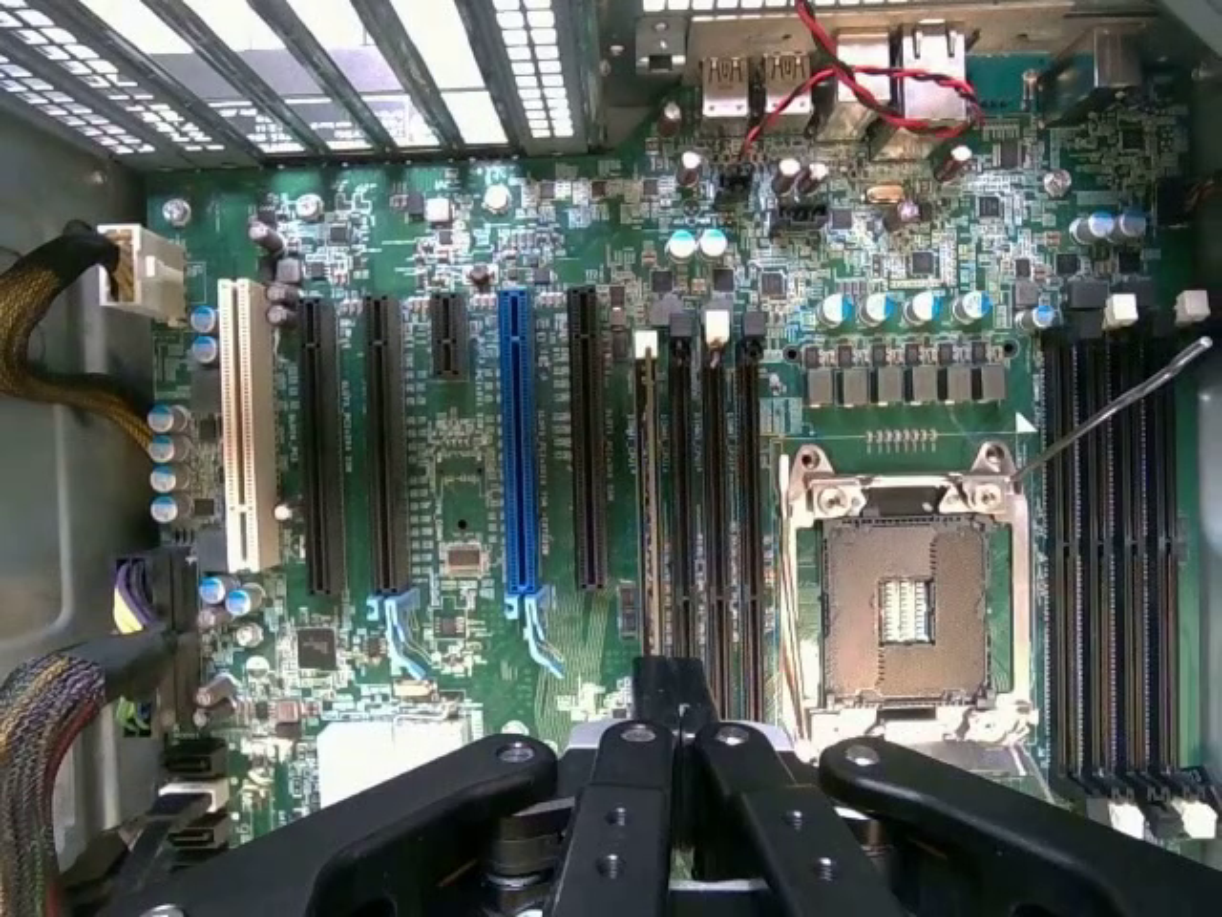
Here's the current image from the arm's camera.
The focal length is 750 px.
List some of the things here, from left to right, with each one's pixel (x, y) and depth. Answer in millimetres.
- black braided cable bundle: [27, 289], 166 mm
- green motherboard: [543, 426], 232 mm

